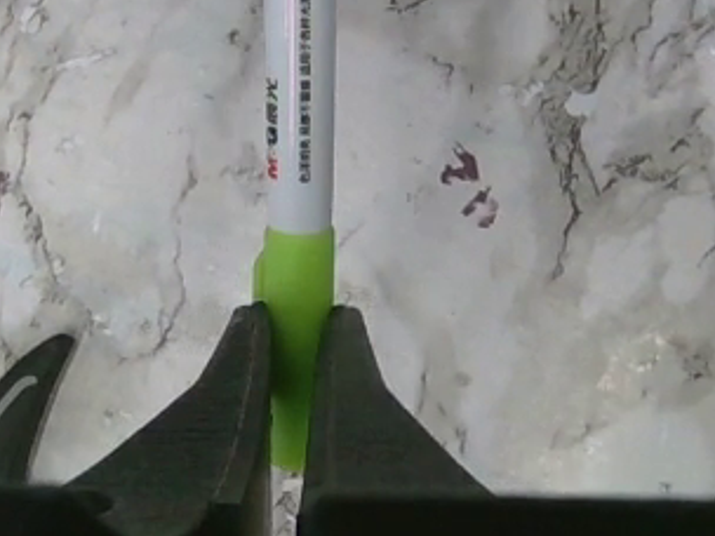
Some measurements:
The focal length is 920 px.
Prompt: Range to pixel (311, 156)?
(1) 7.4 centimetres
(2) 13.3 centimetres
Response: 2

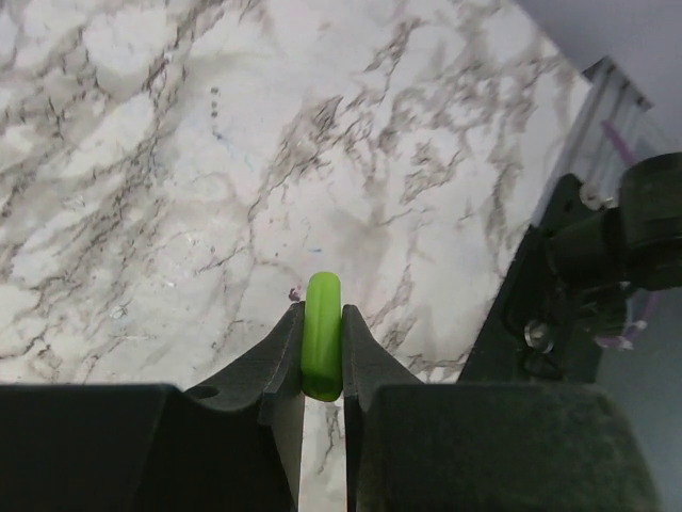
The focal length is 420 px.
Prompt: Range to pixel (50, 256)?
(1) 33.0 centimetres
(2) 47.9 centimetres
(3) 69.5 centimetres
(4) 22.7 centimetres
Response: 4

